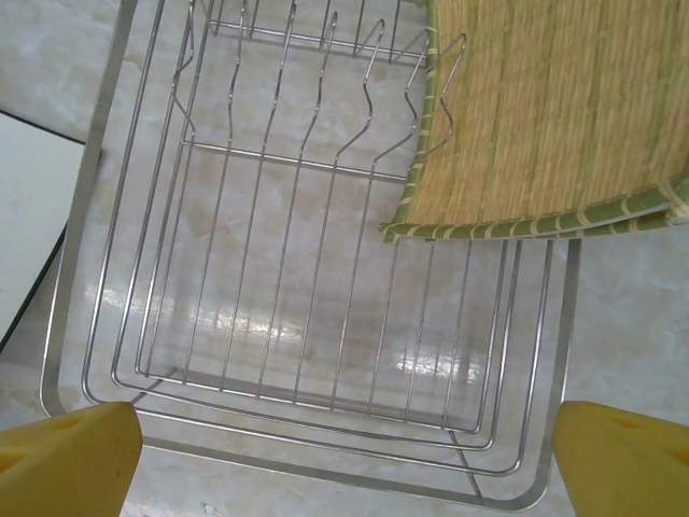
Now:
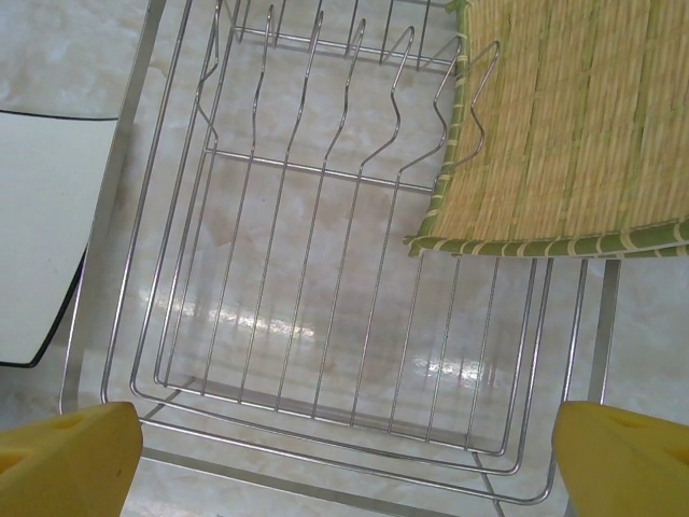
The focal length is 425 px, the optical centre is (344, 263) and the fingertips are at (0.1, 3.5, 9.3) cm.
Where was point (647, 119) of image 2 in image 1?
[600, 104]
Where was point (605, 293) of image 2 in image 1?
[568, 272]
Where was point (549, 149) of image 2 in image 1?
[513, 135]
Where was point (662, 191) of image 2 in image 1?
[613, 169]
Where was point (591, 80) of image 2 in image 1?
[550, 69]
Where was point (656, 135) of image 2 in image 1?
[607, 118]
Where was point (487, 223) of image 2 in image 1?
[457, 208]
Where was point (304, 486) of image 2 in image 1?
[286, 464]
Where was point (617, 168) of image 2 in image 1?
[574, 151]
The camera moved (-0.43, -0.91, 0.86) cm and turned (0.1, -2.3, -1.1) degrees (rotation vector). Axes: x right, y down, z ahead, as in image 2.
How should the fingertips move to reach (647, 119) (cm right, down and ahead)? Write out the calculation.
Same point in image 1: (600, 104)
Lens distortion: small, but the shift is too small to rely on once the turn is undone
Depth ~ 19.6 cm
Right of the camera ~ 14.2 cm
Down from the camera ~ -6.7 cm
Offset = (right, down, depth) - fingertips = (14.2, -6.7, 19.6) - (0.1, 3.5, 9.3) = (14.1, -10.2, 10.3) cm
Would closing now pinch that exact spot? no
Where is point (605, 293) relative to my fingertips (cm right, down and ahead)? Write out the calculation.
Same point in image 1: (568, 272)
Lens distortion: small
Corrected for the turn = (568, 272) rotated by (-0.1, 2.3, 1.1) degrees = (590, 278)
Shift in x = 590 - 605 = -15 px
Pixels from centre = 590 - 344 = 246 px
Depth = (focal length * move right - pixels from centre * move ahead) / shift = (425 * (-0.43) - 246 * 0.86) / (-15) = (-182.75 - 211.56) / (-15) = -394.31 / (-15) = 26.3 cm
Right of the camera ~ 16.3 cm
Down from the camera ~ 1.9 cm
Offset = (right, down, depth) - fingertips = (16.3, 1.9, 26.3) - (0.1, 3.5, 9.3) = (16.2, -1.6, 17.0) cm
Would closing now pinch that exact spot? no
